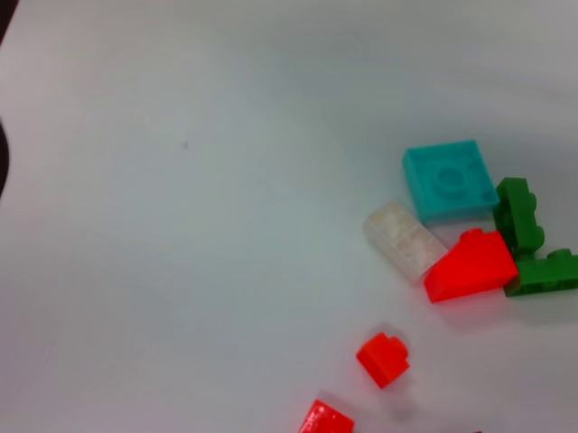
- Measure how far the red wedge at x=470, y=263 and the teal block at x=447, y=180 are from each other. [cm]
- 3.9 centimetres
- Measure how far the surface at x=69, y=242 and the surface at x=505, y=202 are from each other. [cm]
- 17.7 centimetres
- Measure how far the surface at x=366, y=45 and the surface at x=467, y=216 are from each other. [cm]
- 10.3 centimetres
